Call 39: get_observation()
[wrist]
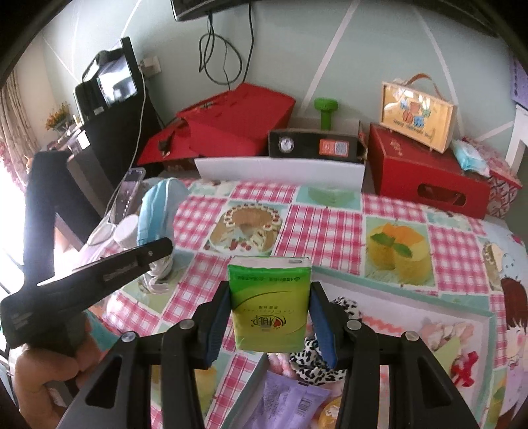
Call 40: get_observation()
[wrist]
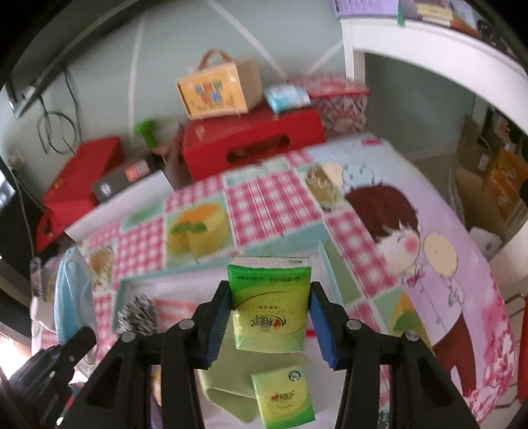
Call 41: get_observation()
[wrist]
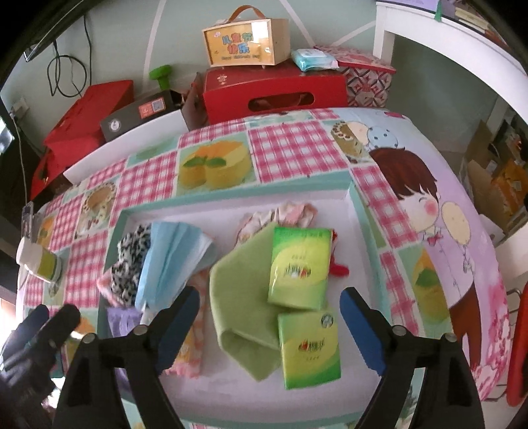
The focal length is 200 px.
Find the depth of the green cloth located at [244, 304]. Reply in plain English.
The green cloth located at [244, 304] is at a depth of 148 mm.

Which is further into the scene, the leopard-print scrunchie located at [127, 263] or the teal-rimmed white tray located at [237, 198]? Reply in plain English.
For the leopard-print scrunchie located at [127, 263] versus the teal-rimmed white tray located at [237, 198], the deeper object is the teal-rimmed white tray.

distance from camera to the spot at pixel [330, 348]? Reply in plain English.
Measured from the camera, the spot at pixel [330, 348] is 134 mm away.

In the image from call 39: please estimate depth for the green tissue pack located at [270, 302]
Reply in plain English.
The estimated depth of the green tissue pack located at [270, 302] from the camera is 110 mm.

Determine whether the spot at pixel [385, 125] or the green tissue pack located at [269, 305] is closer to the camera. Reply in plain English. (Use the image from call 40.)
Between the spot at pixel [385, 125] and the green tissue pack located at [269, 305], the lens is nearest to the green tissue pack located at [269, 305].

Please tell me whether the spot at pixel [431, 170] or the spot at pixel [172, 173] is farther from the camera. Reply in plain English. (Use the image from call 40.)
Of the pair the spot at pixel [431, 170] and the spot at pixel [172, 173], the one farther out is the spot at pixel [431, 170].

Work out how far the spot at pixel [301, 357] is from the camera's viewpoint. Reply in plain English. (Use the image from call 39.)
From the lens, the spot at pixel [301, 357] is about 154 mm away.

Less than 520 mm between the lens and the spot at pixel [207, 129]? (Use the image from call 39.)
yes

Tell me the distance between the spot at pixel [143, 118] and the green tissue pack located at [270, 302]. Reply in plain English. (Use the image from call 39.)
The distance separating the spot at pixel [143, 118] and the green tissue pack located at [270, 302] is roughly 805 mm.

